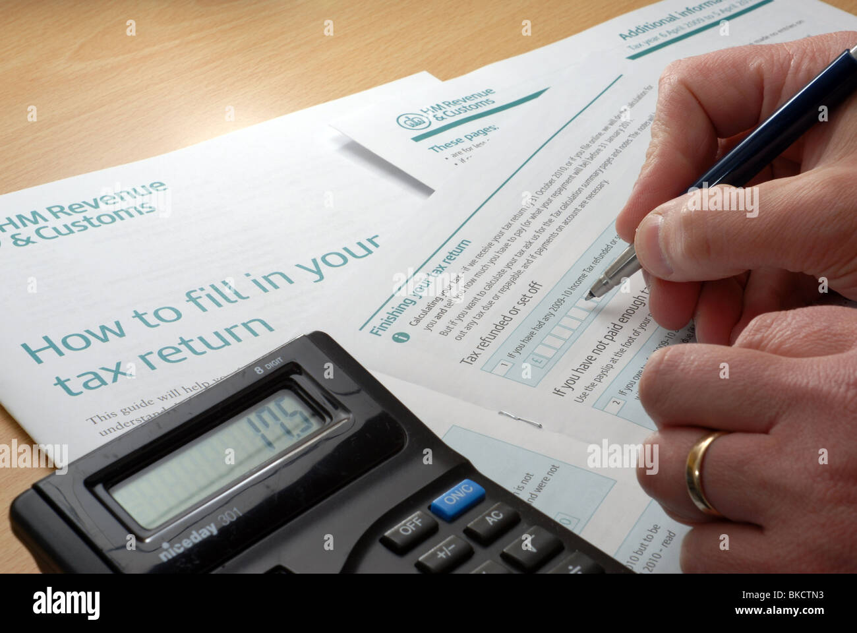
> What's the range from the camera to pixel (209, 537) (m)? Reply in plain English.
The z-distance from the camera to pixel (209, 537) is 0.300 m.
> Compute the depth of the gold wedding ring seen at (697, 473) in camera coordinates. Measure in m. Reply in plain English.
The camera sees the gold wedding ring seen at (697, 473) at a depth of 0.309 m.
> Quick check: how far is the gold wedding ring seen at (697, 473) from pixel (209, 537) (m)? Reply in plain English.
The 3D distance between the gold wedding ring seen at (697, 473) and pixel (209, 537) comes to 0.116 m.
